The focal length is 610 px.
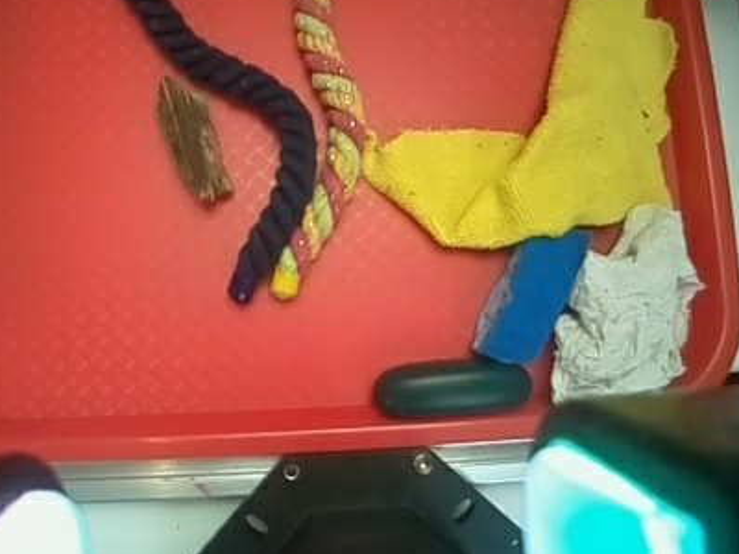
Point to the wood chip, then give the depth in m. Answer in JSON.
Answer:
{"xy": [196, 139], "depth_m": 0.281}

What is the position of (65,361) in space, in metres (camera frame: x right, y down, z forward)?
(-0.141, 0.039, 0.272)

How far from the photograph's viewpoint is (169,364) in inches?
10.91

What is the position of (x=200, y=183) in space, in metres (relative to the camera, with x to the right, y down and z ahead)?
(-0.078, -0.044, 0.279)

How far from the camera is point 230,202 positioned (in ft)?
0.938

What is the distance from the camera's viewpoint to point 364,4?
302mm

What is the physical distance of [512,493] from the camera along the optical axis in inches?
11.54

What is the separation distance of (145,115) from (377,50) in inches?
4.66

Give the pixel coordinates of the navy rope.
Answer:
(244,80)

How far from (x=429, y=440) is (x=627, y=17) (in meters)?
0.234

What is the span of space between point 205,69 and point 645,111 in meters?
0.217

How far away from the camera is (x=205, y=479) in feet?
0.910

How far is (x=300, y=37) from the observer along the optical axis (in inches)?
11.38

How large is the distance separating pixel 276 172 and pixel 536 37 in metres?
0.149

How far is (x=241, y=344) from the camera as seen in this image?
0.282m

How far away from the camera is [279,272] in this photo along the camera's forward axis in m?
0.281
